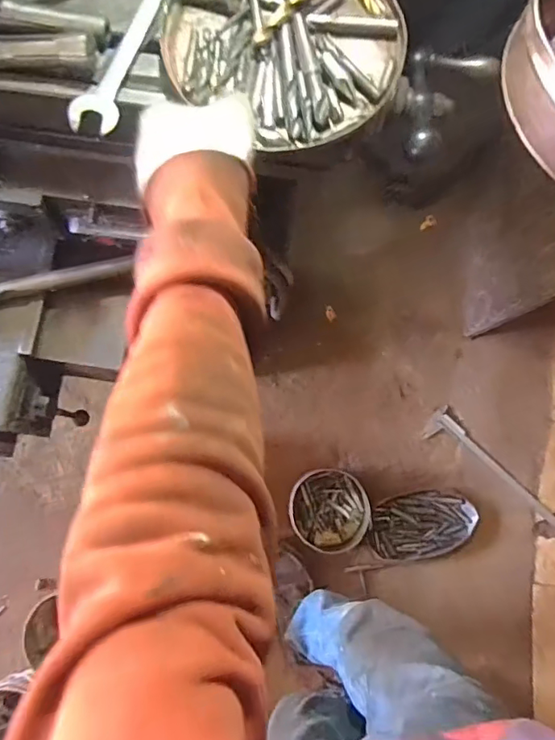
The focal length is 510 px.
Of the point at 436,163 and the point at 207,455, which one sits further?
the point at 436,163

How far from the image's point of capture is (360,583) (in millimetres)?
1218

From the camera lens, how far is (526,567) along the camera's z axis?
1236 millimetres

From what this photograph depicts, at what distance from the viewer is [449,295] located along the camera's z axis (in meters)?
1.333

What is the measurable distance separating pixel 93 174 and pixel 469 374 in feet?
3.486

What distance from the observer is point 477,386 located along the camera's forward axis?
130.2 cm

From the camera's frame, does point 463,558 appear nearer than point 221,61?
No

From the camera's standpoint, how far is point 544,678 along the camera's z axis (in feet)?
3.822

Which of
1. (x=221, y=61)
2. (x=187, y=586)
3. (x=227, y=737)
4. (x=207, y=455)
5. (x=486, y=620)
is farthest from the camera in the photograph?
(x=486, y=620)

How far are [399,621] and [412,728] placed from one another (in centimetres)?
26.7

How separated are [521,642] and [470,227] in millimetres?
983

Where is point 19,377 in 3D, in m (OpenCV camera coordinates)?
(-0.293, 0.009, 0.563)

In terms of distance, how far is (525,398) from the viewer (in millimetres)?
1300

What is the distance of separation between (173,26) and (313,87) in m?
0.134

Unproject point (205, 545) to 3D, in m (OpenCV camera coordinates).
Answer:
(-0.031, 0.075, 0.217)

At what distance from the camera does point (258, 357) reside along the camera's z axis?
4.293ft

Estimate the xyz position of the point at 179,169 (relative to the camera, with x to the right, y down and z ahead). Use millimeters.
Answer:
(-63, -128, 324)

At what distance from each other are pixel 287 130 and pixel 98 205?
205mm

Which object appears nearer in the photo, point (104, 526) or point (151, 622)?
point (151, 622)

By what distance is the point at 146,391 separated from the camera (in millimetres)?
252

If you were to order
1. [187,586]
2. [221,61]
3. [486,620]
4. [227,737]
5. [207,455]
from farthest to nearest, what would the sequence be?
[486,620]
[221,61]
[207,455]
[187,586]
[227,737]

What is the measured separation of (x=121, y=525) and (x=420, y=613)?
118.0 cm

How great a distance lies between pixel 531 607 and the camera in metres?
1.212
